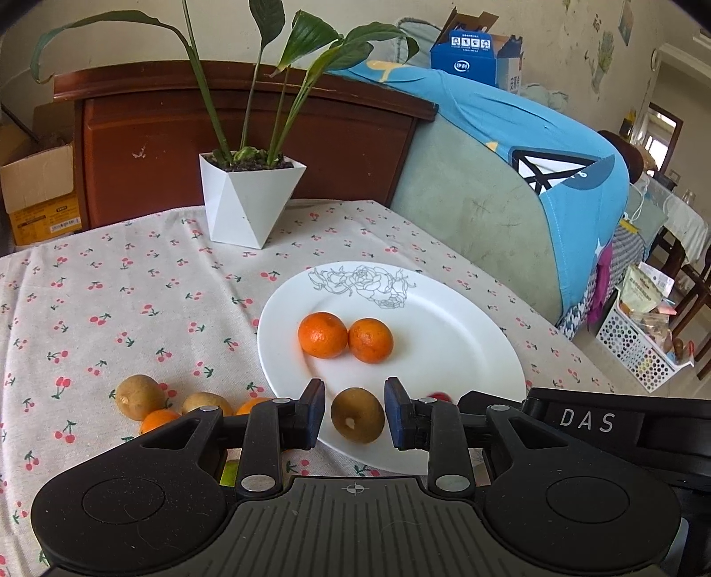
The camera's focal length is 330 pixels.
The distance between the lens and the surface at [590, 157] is 0.281 m.
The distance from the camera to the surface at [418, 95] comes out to 0.443 m.
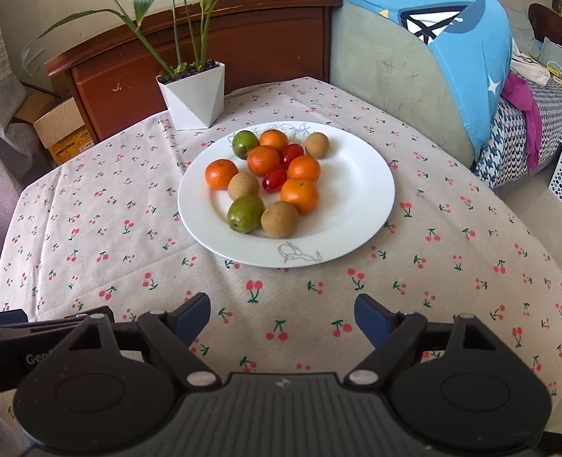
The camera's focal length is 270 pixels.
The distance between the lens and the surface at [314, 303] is 0.186 m.
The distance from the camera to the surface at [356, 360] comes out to 0.158 m.
